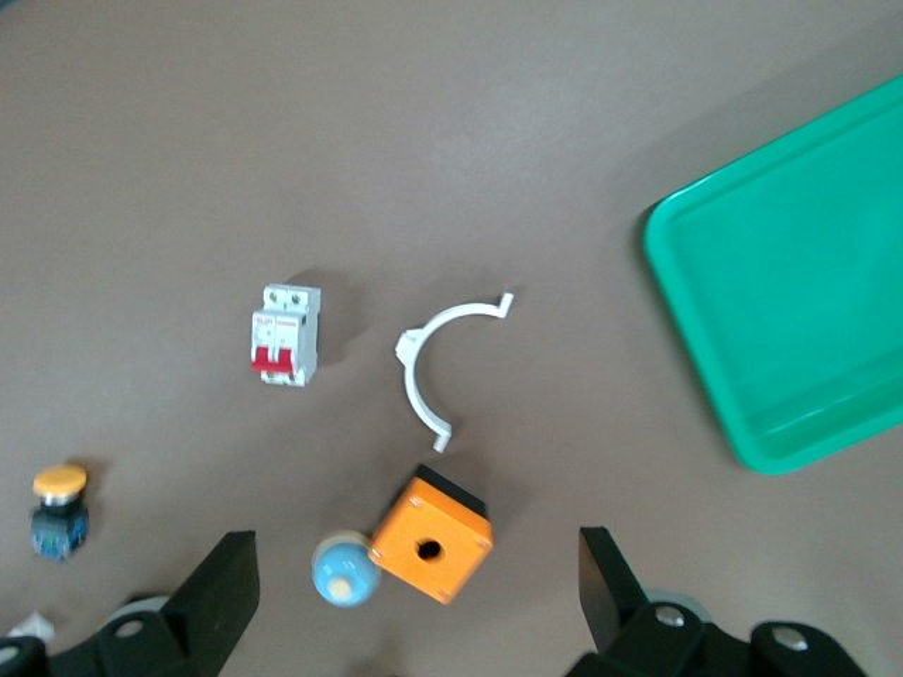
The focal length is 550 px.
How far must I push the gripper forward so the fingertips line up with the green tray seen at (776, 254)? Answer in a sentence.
The approach depth from the fingertips to the green tray is about 30.2cm.

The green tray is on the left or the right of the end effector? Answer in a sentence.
To reach the green tray, the hand has to go right.

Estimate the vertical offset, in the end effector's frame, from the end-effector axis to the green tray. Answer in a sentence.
Measured in the wrist cam image, the green tray's vertical distance from the end effector's aim line is 9.8cm up.

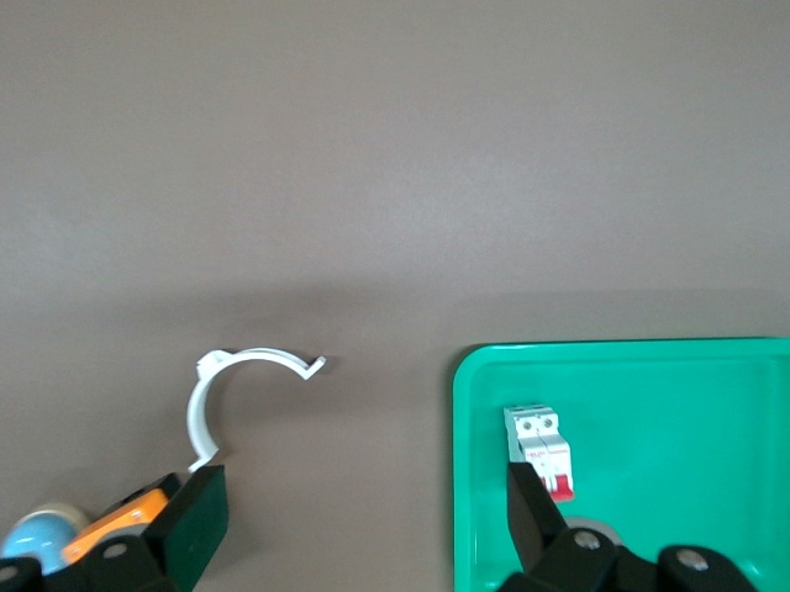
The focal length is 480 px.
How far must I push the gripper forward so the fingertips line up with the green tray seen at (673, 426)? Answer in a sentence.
The approach depth from the fingertips to the green tray is about 26.6cm.

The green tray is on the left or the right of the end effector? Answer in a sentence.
To reach the green tray, the hand has to go right.

